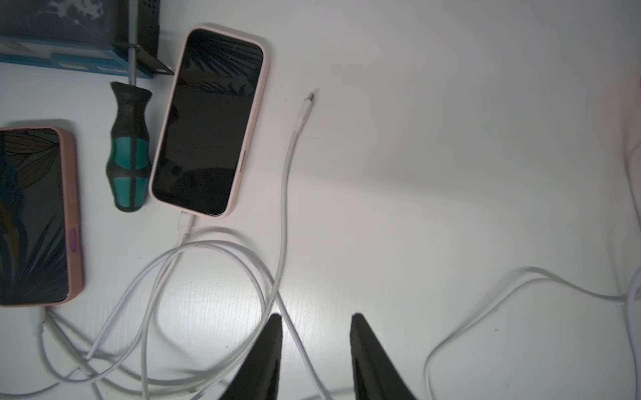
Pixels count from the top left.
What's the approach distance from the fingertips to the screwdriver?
approx. 11 cm
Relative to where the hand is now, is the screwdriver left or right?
left
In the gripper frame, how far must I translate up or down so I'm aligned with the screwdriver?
3 cm up
